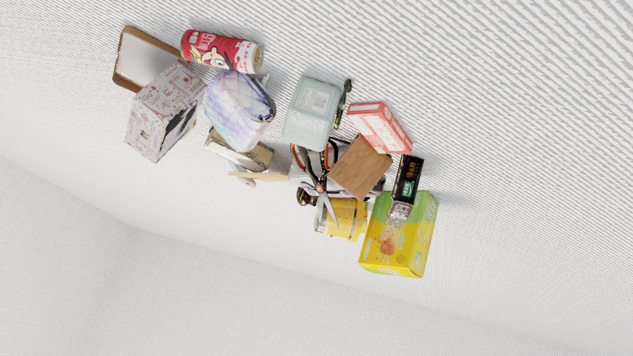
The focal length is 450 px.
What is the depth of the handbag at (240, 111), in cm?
90.8
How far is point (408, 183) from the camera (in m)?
0.96
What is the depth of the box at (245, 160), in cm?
116.7
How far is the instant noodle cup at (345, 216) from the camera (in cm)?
119.5
